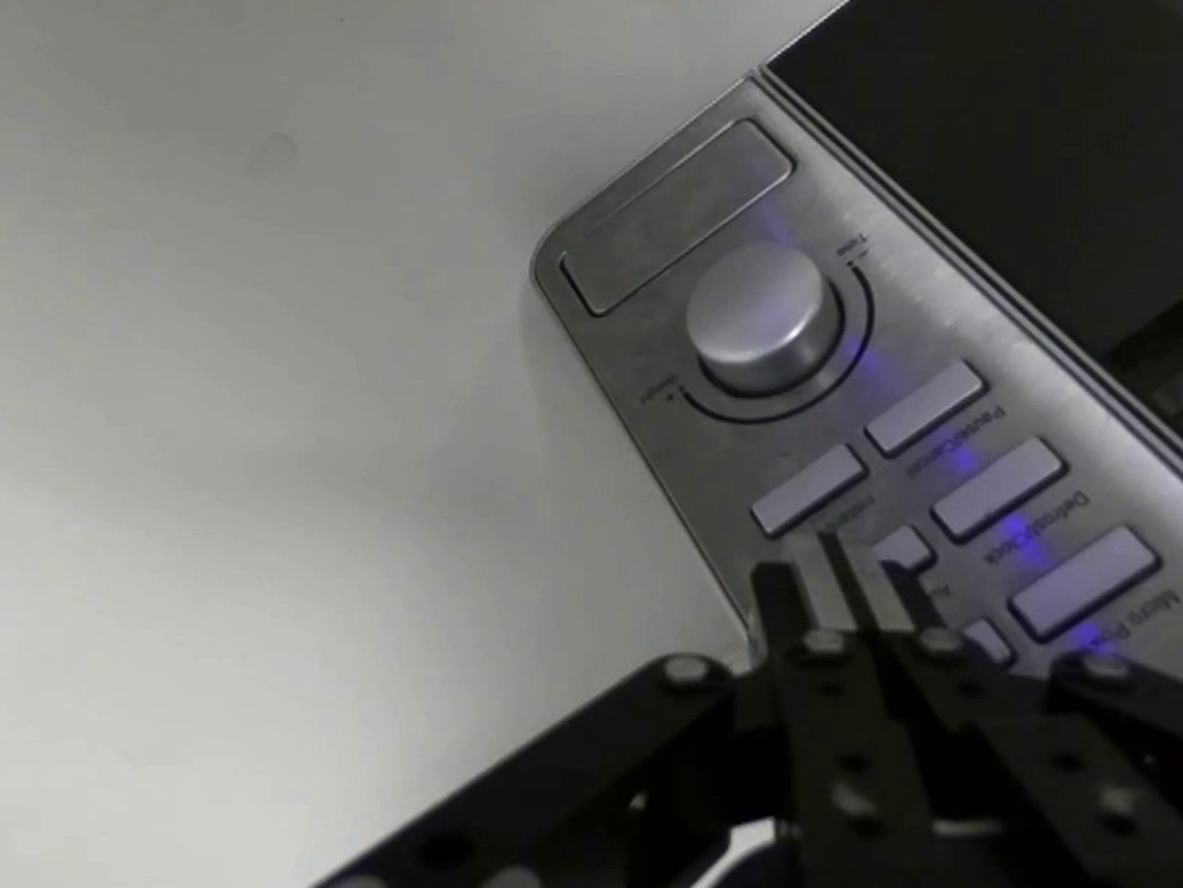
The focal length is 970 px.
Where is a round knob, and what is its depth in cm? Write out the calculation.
Pixel: (756, 316)
Opposite edges: (695, 353), (831, 285)
Size in pixels = √((831 - 695)² + (353 - 285)²) = 152 px
Real size ≈ 3.1 cm
Distance = focal length · real size / size in pixels = 970 · 3.1 / 152 = 19.8 cm
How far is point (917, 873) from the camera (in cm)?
8.1
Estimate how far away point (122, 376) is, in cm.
24.8
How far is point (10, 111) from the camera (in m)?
0.197
